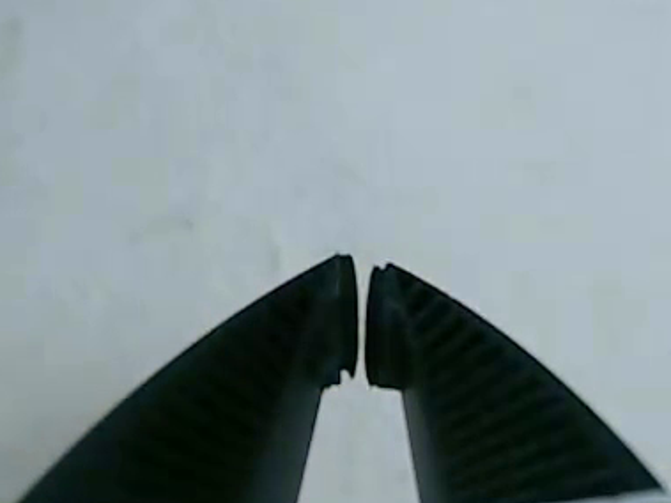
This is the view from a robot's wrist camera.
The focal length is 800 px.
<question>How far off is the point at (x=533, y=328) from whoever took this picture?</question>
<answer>From the lens, the point at (x=533, y=328) is about 25.9 centimetres away.</answer>
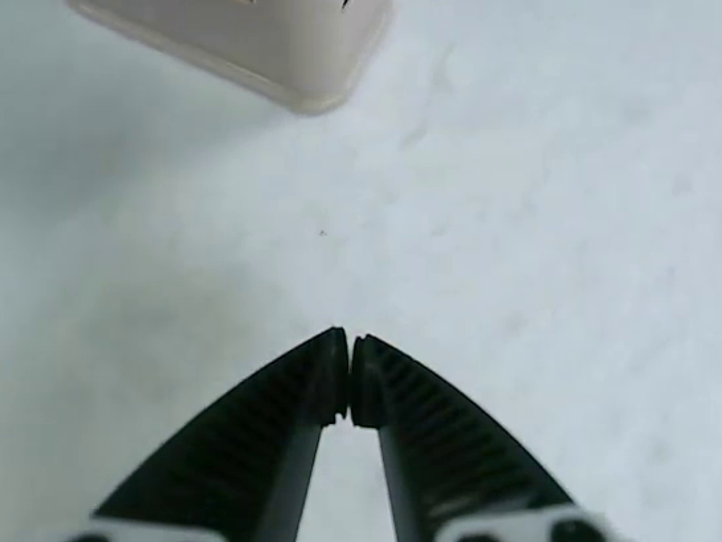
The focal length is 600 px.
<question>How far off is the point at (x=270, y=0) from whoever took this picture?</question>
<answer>From the lens, the point at (x=270, y=0) is about 20.5 centimetres away.</answer>
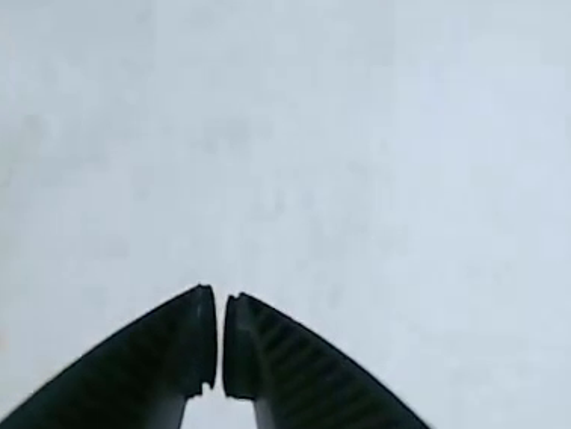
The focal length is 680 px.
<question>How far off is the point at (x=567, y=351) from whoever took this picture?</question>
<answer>From the lens, the point at (x=567, y=351) is about 31.2 centimetres away.</answer>
